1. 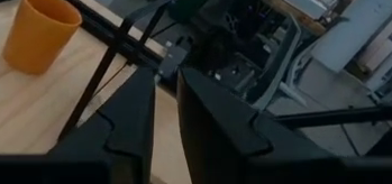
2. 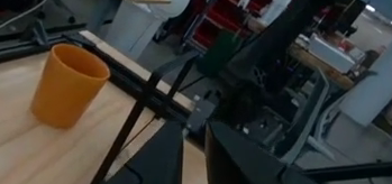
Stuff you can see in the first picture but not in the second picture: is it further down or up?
Down.
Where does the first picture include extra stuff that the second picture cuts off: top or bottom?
Bottom.
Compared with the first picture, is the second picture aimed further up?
Yes.
